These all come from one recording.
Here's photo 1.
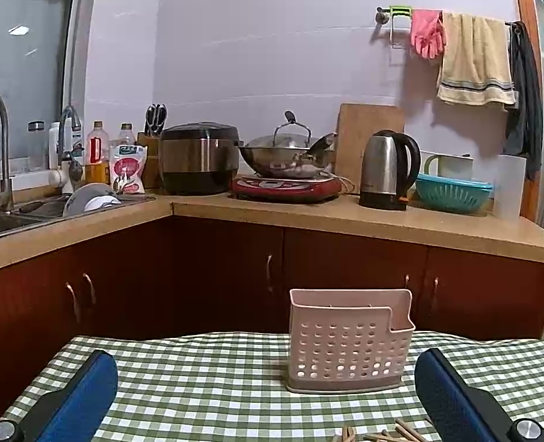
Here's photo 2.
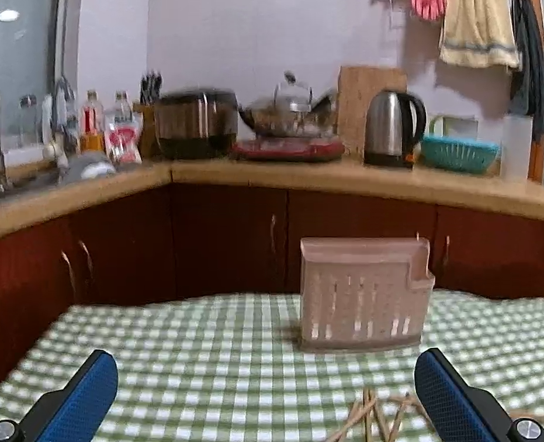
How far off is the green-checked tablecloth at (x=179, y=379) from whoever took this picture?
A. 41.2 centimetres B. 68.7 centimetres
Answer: A. 41.2 centimetres
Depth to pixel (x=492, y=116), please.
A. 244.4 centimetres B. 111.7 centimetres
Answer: B. 111.7 centimetres
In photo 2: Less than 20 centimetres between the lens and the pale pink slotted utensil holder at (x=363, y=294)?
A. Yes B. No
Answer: B. No
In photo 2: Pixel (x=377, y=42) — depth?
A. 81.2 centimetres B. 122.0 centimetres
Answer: B. 122.0 centimetres
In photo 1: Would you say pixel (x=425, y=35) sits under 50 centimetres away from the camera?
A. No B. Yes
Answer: A. No
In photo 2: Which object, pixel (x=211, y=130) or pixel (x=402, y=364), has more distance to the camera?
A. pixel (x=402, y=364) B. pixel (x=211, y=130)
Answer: B. pixel (x=211, y=130)
